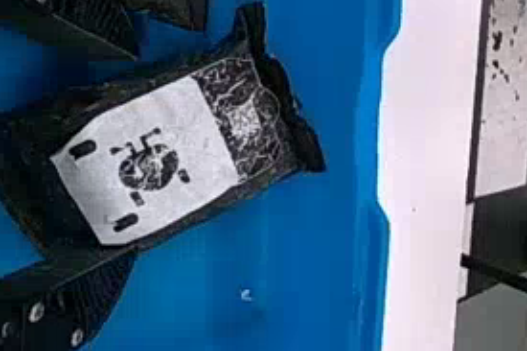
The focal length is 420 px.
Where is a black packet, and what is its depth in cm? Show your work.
Position in the image: (129, 158)
Edges: (7, 205), (290, 88)
Size in pixels = sqrt((290 - 7)**2 + (205 - 88)**2) = 306 px
Physical size ~ 13.1 cm
Distance = focal length * physical size / size in pixels = 420 * 13.1 / 306 = 18.0 cm
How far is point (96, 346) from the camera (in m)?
0.214
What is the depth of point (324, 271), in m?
0.218
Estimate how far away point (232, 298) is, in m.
0.247
